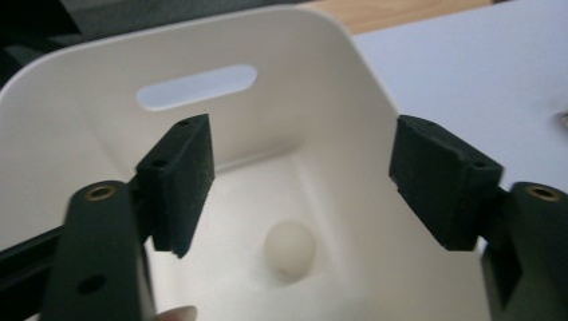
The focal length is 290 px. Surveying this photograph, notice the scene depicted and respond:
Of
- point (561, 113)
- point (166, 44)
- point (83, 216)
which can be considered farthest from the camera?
point (561, 113)

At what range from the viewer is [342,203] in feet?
0.81

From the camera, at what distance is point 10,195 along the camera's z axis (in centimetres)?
13.8

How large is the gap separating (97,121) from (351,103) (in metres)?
0.16

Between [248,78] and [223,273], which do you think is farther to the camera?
[248,78]

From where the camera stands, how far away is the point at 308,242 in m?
0.25

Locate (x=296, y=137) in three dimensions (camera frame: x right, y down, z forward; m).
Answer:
(0.012, -0.022, 0.273)

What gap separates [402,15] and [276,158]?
0.999 feet

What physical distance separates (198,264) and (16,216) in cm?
12.9

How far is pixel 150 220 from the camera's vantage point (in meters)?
0.08

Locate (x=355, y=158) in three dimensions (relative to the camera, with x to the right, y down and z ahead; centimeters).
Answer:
(4.9, -0.1, 19.8)

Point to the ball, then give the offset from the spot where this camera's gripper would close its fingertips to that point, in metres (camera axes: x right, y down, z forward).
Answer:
[288,248], offset (-0.001, 0.079, 0.140)

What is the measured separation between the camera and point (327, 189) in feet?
0.86

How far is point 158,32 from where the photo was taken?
16.0 centimetres

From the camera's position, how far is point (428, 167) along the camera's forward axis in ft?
0.30

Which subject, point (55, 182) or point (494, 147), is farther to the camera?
point (494, 147)

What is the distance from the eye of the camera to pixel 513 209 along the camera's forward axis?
0.07 metres
